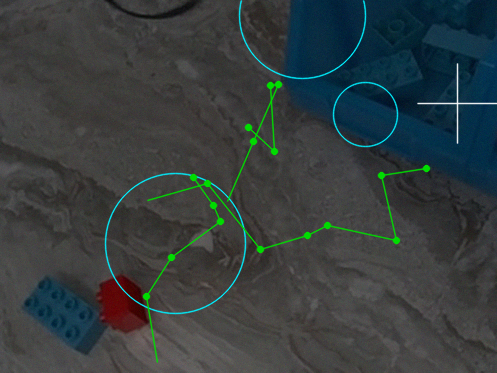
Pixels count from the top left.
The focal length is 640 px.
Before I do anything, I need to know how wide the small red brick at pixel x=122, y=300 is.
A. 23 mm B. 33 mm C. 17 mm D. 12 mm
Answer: B. 33 mm
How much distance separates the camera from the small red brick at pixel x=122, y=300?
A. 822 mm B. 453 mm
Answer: B. 453 mm
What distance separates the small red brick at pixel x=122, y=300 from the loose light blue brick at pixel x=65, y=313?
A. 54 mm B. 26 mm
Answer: A. 54 mm
